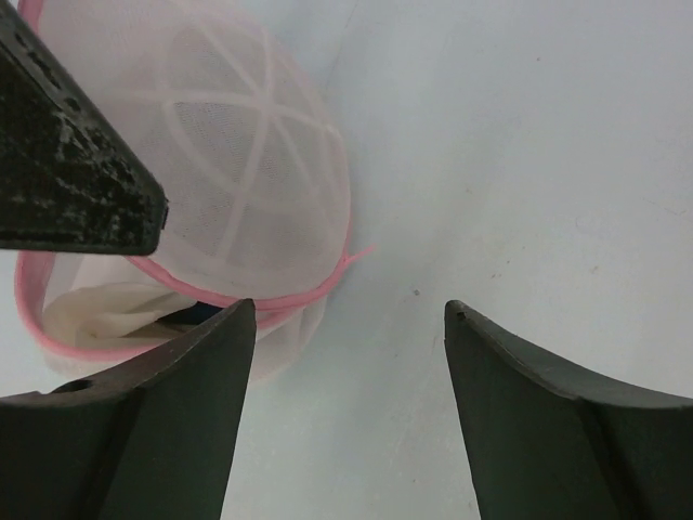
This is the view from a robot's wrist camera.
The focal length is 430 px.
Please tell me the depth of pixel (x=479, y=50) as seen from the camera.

Approximately 344 millimetres

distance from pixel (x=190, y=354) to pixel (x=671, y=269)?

Approximately 349 millimetres

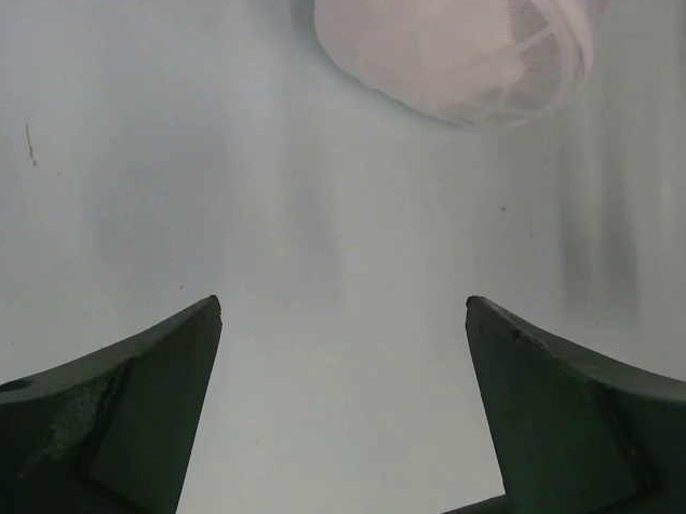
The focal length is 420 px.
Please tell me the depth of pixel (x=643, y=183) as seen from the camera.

Approximately 387 millimetres

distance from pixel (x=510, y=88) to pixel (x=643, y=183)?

Approximately 243 millimetres

